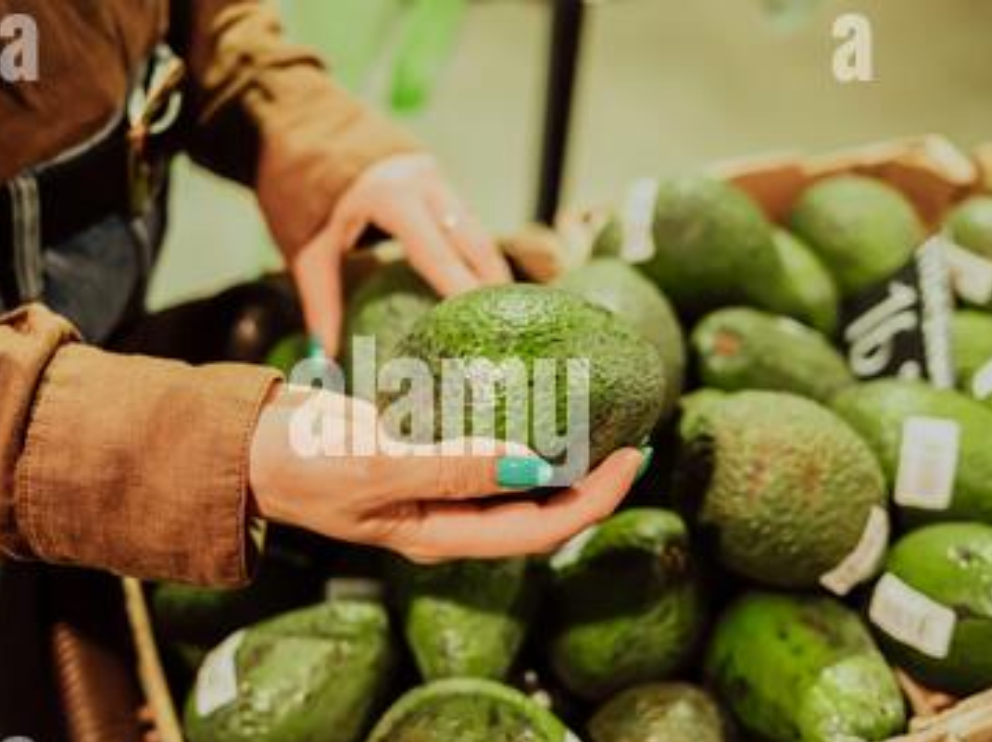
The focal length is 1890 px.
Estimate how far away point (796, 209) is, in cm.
100.7
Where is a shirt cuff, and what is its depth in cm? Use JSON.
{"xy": [140, 468], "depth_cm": 68.3}
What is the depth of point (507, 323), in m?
0.692
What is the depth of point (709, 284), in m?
0.908
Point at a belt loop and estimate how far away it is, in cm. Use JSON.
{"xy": [26, 237], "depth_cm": 81.1}
